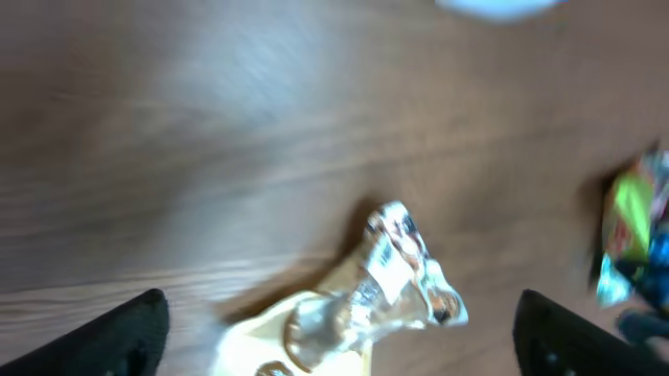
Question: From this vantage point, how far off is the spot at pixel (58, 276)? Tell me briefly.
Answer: It's about 23.1 cm away.

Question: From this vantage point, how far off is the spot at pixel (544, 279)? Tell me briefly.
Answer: It's about 45.1 cm away.

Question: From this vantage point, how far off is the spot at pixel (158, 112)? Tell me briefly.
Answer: It's about 22.7 cm away.

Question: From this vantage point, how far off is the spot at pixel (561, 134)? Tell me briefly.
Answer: It's about 38.3 cm away.

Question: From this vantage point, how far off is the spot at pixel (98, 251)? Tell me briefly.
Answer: It's about 23.7 cm away.

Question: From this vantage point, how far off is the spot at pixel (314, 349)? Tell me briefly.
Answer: It's about 28.4 cm away.

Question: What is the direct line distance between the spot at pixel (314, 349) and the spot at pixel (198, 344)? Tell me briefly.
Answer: Looks like 9.9 cm.

